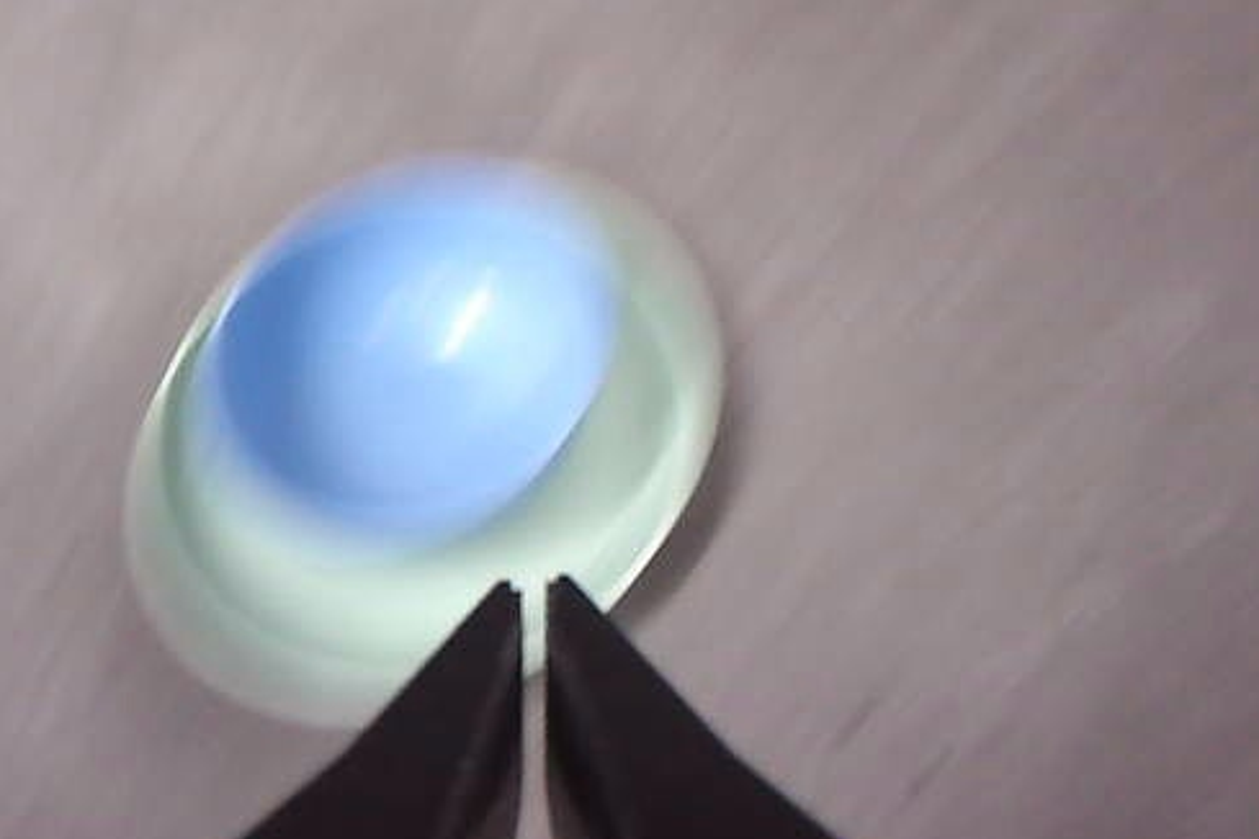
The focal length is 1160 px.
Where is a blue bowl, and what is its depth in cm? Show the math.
Location: (408, 356)
Opposite edges: (276, 239), (565, 441)
Apparent span = √((565 - 276)² + (441 - 239)²) = 353 px
Actual span ≈ 12.5 cm
Distance = focal length × actual span / apparent span = 1160 × 12.5 / 353 = 41.1 cm
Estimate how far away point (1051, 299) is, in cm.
42.7
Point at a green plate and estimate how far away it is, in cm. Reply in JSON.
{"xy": [287, 611], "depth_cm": 39.0}
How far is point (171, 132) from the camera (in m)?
0.54
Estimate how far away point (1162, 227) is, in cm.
44.0
